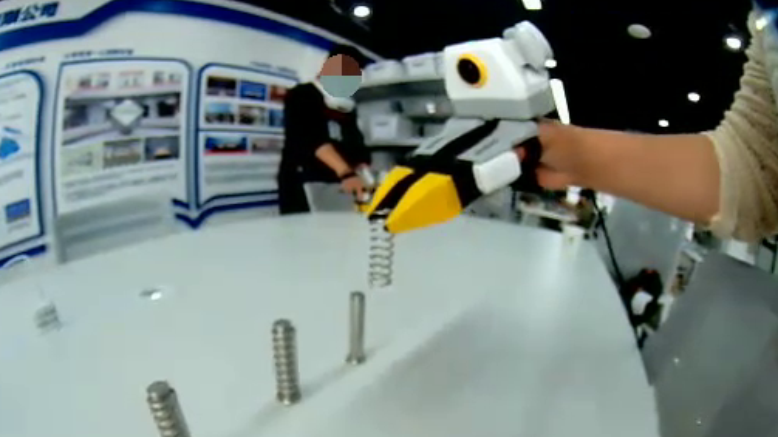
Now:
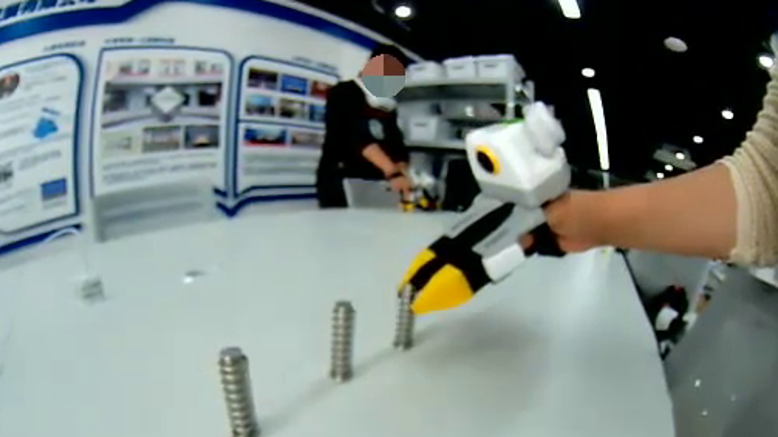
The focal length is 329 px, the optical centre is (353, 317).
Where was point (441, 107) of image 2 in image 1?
[402, 105]
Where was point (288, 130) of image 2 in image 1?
[248, 137]
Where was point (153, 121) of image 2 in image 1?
[114, 135]
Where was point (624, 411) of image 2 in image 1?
[604, 411]
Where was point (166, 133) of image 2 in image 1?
[126, 147]
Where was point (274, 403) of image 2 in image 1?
[217, 433]
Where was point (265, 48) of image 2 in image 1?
[223, 55]
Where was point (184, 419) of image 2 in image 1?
out of view
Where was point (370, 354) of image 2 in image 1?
[320, 372]
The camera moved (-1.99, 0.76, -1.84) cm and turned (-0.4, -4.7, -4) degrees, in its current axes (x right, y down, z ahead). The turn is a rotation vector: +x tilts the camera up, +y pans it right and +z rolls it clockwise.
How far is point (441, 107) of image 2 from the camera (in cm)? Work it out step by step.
In image 1: (402, 105)
Lens distortion: too large to triangulate
Depth ≈ 329.4 cm
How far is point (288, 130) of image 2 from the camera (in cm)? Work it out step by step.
In image 1: (248, 137)
Lens distortion: too large to triangulate
Depth ≈ 220.8 cm
